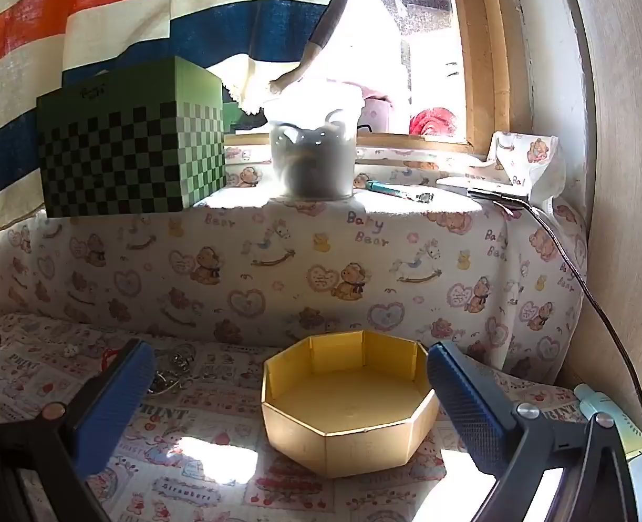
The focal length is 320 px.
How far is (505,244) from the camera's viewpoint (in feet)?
0.879

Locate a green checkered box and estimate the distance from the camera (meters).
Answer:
(125, 146), 0.221 meters

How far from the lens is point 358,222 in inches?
10.35

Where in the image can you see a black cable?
(606, 318)

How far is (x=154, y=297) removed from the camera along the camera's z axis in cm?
29.8

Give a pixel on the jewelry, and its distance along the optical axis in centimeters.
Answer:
(172,374), 25.5 centimeters

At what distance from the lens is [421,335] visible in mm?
308

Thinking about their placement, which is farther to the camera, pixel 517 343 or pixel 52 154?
pixel 517 343

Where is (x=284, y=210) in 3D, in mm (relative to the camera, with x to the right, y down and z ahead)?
(-30, -43, 266)

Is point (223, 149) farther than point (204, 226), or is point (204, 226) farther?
point (223, 149)

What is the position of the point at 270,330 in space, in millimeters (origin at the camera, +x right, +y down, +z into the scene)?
(-48, 68, 304)

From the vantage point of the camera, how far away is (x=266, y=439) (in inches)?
7.79

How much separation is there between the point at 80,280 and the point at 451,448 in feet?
1.293

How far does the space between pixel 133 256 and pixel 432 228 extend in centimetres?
28.3

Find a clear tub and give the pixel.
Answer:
(313, 146)

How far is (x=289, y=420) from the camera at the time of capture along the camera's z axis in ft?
0.550

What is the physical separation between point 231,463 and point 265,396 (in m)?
0.054

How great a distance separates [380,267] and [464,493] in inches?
7.74

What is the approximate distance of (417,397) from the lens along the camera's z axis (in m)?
0.230

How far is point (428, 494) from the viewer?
14.8 centimetres

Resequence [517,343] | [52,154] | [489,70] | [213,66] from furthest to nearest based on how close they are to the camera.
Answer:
[489,70], [517,343], [213,66], [52,154]

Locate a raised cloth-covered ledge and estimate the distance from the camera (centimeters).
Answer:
(345,263), 28.2 centimeters
